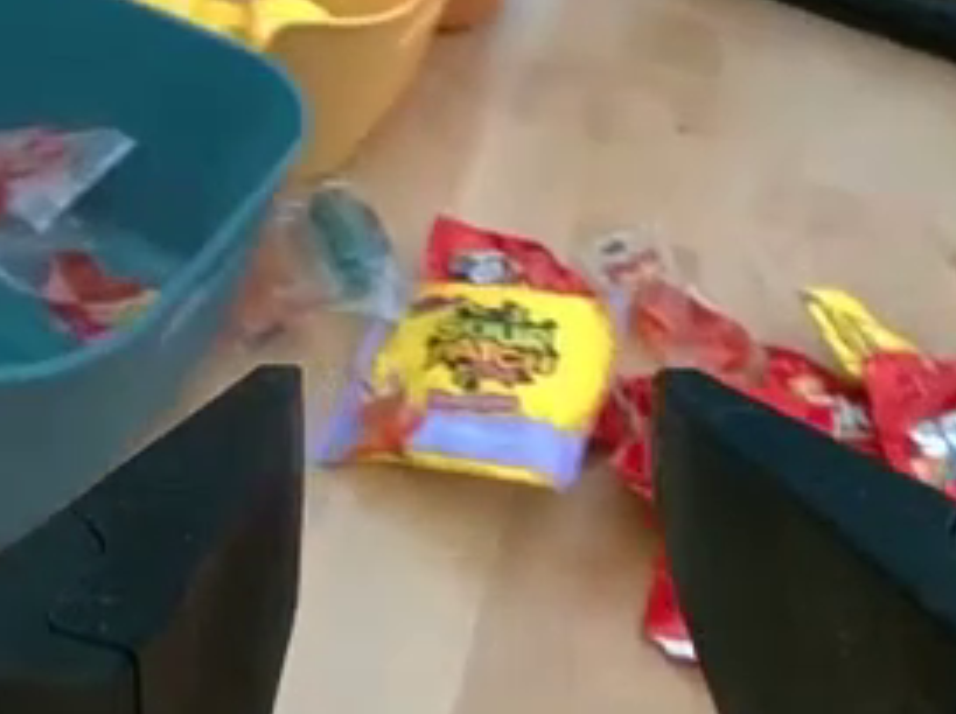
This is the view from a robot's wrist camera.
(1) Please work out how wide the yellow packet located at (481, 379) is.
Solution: Probably around 7.5 centimetres.
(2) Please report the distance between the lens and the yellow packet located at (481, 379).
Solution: Approximately 32.2 centimetres.
